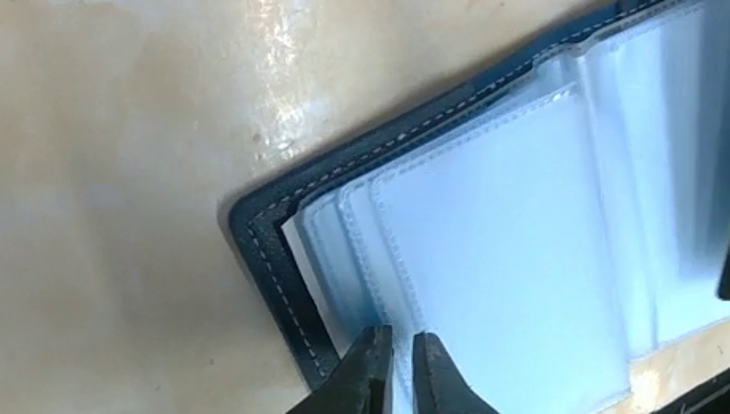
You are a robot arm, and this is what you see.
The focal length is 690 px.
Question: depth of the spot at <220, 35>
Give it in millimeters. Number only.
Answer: 122

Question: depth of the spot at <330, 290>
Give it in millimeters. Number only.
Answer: 142

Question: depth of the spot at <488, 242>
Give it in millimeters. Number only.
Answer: 154

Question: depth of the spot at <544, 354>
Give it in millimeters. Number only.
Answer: 171

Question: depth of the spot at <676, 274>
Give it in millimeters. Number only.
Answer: 188

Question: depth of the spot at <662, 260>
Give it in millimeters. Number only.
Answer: 183

